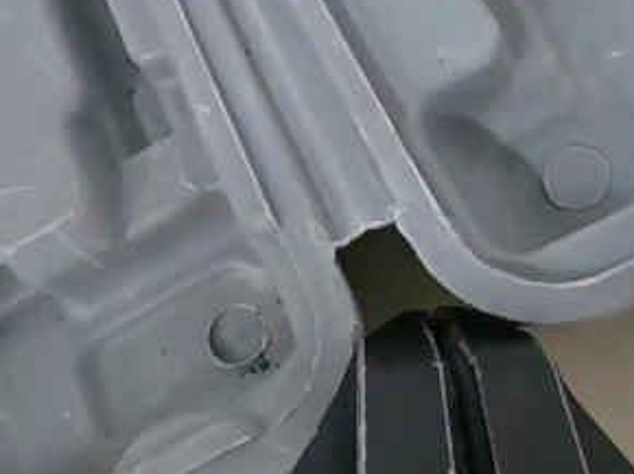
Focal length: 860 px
[request] What's the distance from my viewpoint to the surface at 237,182? Report lengths in millimetres. No need to be exact.
[reply] 96 mm
[request] How far from the camera would you say the surface at 600,88 is? Report lengths in millimetres. No need to be exact.
[reply] 109 mm
[request] What's the 3D distance the surface at 600,88 to the surface at 423,68? Report lengths in millimetres. No need to be exact.
[reply] 27 mm
[request] Work out which of the surface at 571,457 and the surface at 423,68 is closer to the camera.
[reply] The surface at 571,457
[request] For this photo, is the surface at 374,446 or the surface at 86,269 closer to the camera?
[reply] The surface at 374,446
[request] Find the distance between the surface at 517,317 and the camera. Report lengths in millimetres. No need to be exact.
[reply] 82 mm
[request] The surface at 237,182 and the surface at 571,457: distance? Report lengths in millimetres. No need to be exact.
[reply] 47 mm
